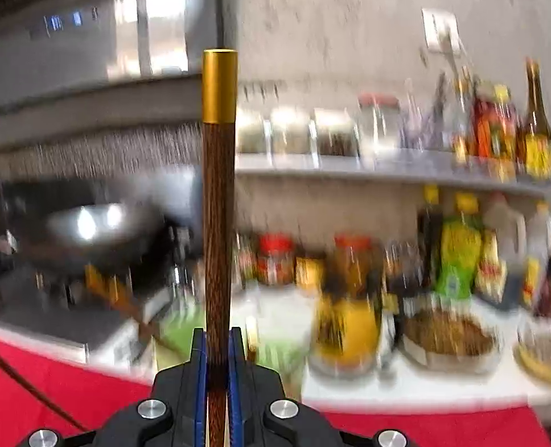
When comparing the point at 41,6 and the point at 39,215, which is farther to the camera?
the point at 39,215

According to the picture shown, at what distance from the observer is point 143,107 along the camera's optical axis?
2.492ft

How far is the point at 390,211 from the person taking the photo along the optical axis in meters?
0.773

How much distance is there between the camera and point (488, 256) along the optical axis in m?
0.687

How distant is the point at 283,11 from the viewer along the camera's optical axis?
2.307 ft

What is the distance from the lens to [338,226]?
2.617 feet

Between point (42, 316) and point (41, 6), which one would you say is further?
point (41, 6)

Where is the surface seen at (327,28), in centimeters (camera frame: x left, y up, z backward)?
(-13.4, 44.0, -70.2)

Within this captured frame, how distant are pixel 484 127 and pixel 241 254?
61.4 cm

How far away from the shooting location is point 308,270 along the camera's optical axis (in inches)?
30.10

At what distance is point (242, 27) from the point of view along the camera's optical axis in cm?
72.3

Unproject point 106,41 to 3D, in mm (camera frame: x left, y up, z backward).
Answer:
(386, 457, -701)

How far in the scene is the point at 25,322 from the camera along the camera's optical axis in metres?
0.522

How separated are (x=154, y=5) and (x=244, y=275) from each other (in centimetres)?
66.7

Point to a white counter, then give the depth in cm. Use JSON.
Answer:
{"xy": [410, 388], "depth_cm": 43.6}

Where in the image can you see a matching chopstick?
(220, 235)

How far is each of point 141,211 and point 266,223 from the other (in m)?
0.304

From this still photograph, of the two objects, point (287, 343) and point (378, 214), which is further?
point (378, 214)

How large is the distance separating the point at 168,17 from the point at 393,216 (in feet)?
2.227
